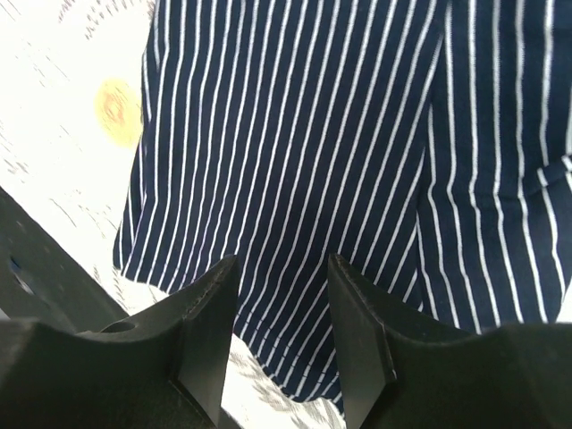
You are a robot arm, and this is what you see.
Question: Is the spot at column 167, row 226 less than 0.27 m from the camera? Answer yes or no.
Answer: Yes

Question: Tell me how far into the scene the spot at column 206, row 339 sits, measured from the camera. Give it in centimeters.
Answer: 9.3 cm

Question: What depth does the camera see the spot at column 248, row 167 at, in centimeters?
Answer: 15.6 cm

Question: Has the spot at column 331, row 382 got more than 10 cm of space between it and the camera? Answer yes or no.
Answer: Yes

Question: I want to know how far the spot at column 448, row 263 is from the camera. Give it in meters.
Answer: 0.130 m

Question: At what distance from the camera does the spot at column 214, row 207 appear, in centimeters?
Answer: 16.9 cm

